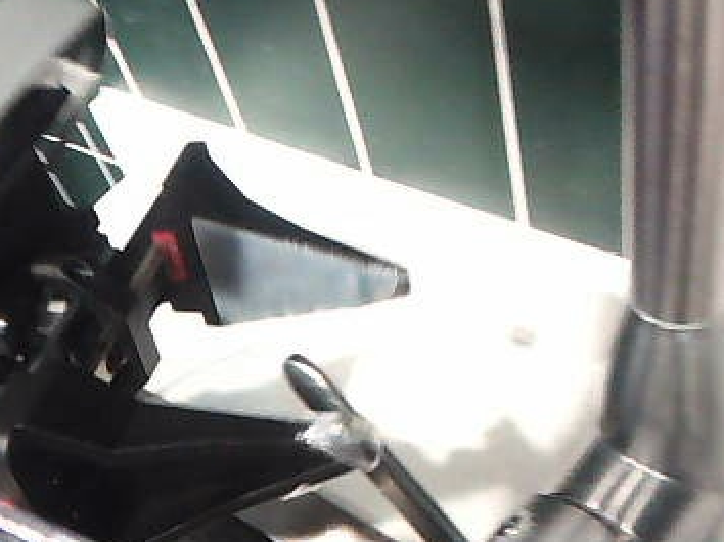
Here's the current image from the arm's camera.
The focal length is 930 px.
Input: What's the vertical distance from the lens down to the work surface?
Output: The camera is at 12.6 inches.
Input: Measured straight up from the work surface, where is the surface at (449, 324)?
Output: It's 0.0 inches up.
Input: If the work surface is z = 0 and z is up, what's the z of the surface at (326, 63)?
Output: Its height is 4.4 inches.
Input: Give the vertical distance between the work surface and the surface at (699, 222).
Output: Its height is 6.8 inches.
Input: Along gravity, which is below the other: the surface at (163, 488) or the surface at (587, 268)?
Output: It's the surface at (587, 268).
